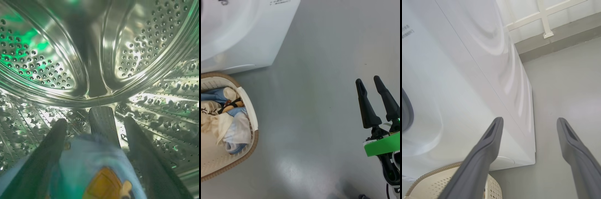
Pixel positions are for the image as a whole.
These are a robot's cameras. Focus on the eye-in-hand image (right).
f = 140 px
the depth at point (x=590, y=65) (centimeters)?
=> 67.4 centimeters
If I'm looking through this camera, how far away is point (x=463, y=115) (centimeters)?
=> 28.8 centimeters
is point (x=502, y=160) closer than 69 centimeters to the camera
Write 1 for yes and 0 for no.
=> 1
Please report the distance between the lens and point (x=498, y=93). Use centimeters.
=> 31.4 centimeters
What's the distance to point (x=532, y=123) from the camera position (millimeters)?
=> 543 millimeters
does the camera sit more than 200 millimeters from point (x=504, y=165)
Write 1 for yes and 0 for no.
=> 1
